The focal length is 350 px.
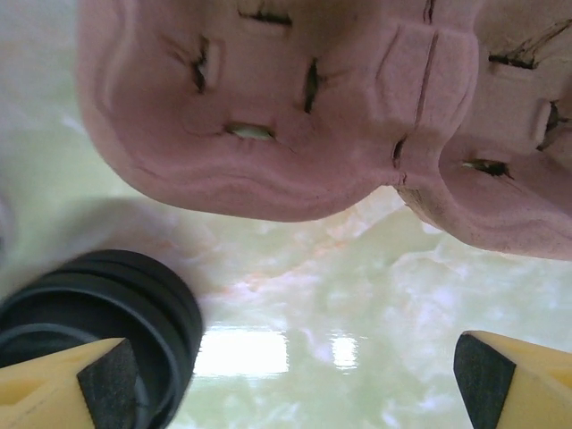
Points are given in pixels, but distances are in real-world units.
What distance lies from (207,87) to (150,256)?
9.2 cm

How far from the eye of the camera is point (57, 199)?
0.566 feet

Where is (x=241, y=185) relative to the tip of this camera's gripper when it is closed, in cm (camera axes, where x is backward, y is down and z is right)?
(-2.1, -4.6, -1.7)

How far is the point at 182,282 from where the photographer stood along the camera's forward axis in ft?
0.60

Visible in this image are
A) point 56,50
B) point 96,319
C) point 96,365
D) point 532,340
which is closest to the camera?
point 96,365

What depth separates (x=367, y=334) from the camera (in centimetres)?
19.8

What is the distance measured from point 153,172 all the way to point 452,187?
0.359 ft

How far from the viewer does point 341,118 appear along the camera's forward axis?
127mm

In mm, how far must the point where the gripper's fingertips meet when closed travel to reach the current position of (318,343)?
111

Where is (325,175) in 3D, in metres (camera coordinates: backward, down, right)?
(-0.124, -0.014, 0.013)

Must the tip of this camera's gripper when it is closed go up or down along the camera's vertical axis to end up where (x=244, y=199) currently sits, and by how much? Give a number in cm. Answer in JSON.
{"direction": "up", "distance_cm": 4.1}

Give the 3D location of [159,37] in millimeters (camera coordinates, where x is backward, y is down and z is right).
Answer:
(-119, -61, -44)

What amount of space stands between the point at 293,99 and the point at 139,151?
0.07 meters

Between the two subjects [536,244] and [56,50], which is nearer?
[536,244]

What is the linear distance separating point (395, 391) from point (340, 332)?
53 mm

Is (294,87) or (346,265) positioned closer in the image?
(294,87)

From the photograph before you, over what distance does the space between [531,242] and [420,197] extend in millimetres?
43

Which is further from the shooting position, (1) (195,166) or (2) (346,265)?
(2) (346,265)

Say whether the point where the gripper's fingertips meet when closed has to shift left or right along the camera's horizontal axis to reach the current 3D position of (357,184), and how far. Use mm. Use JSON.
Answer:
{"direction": "right", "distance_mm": 22}

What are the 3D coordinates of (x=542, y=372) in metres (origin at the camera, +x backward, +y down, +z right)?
(-0.067, 0.031, 0.050)

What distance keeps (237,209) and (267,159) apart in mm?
22

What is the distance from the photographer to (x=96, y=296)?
0.14 meters

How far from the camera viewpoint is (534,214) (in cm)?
12.3

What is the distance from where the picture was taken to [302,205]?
0.12m

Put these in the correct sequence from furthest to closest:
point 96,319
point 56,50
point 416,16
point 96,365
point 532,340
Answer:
1. point 532,340
2. point 56,50
3. point 96,319
4. point 416,16
5. point 96,365

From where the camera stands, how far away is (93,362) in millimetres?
76

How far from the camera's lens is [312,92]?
14.8 centimetres
